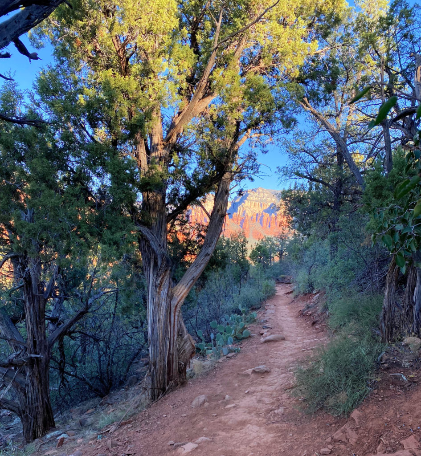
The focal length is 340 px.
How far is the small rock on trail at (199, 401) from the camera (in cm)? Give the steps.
Opposite edges: (191, 405), (206, 397)
Real size ≈ 28.1 cm
Size in the image = √((206 − 191)² + (405 − 397)²) = 17 px
Depth = focal length × real size / size in the image = 340 × 28.1 / 17 = 562.0 cm
